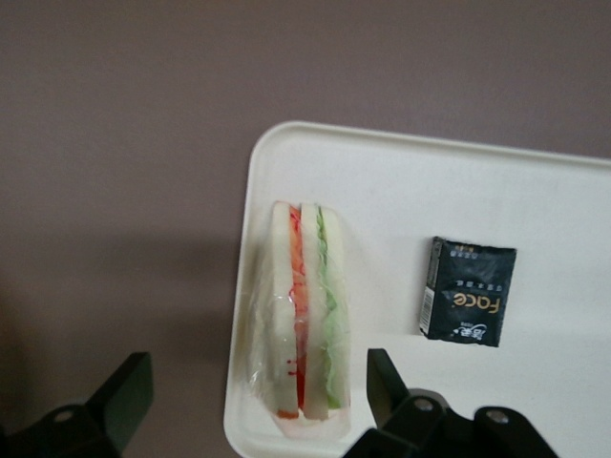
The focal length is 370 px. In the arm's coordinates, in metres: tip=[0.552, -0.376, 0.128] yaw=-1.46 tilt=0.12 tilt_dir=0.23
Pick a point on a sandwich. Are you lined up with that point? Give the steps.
Sandwich: at (305, 309)
Where the gripper would land: (287, 322)
Error right in the image: about 0.010 m
Error up in the image: about 0.006 m
Image right, in the arm's axes = (cos(yaw), sin(yaw)) = (cos(-1.46), sin(-1.46)) = (0.111, -0.994)
Image up, in the arm's axes = (-sin(yaw), cos(yaw)) = (0.994, 0.111)
Move = error right * image right + error up * image up = 0.010 * (0.111, -0.994) + 0.006 * (0.994, 0.111) = (0.007, -0.009) m
Goal = tip + move = (0.552, -0.376) + (0.007, -0.009) = (0.559, -0.385) m
Distance to move = sqrt(0.007^2 + (-0.009)^2) = 0.011 m
Lined up (within 0.02 m)? 0.011 < 0.02, so yes
